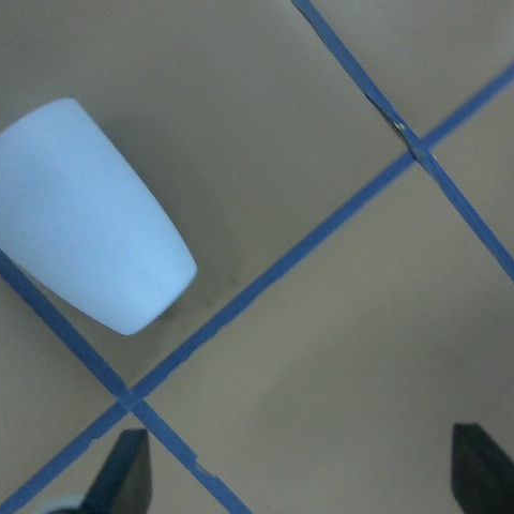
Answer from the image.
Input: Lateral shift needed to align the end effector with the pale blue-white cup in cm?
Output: Approximately 10.8 cm to the left.
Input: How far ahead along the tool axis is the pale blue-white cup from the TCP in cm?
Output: Approximately 7.5 cm.
